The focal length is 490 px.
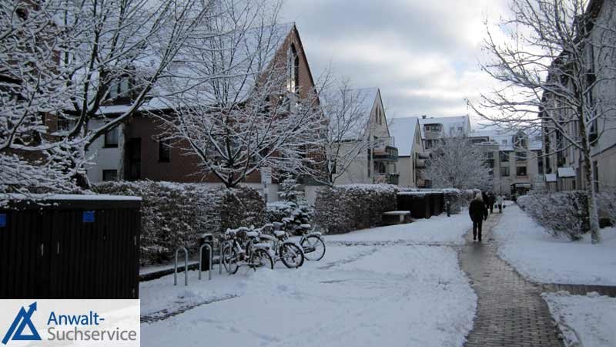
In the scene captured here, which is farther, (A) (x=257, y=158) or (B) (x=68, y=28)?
(A) (x=257, y=158)

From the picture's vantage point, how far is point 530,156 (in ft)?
60.1

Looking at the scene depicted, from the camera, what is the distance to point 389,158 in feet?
149

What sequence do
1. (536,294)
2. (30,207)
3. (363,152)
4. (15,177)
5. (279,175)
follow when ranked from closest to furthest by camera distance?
1. (15,177)
2. (30,207)
3. (536,294)
4. (279,175)
5. (363,152)

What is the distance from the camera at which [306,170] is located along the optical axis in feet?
71.8

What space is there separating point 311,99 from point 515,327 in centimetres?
1494

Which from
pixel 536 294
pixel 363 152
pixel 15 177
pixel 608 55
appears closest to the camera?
pixel 15 177

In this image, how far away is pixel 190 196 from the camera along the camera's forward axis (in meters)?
12.4

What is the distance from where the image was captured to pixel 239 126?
15.3m

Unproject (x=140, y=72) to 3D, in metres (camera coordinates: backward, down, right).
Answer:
(-9.09, -1.88, -3.11)

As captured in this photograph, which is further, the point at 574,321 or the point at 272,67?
the point at 272,67

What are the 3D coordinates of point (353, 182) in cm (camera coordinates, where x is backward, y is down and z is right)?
(-3628, 66, 339)

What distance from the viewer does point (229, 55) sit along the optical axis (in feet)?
48.8

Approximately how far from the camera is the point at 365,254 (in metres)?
14.3

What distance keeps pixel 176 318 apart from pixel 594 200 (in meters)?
12.2

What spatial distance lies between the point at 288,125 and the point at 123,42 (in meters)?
8.09

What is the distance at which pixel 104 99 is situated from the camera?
907cm

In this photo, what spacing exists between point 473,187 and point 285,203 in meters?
34.7

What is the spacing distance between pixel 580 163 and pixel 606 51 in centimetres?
1429

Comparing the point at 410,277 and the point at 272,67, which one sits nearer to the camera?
the point at 410,277

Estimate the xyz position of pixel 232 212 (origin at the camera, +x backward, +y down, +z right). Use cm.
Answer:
(-1398, 111, -214)

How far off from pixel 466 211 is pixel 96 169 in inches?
1145

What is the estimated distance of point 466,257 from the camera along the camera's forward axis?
13.7 m
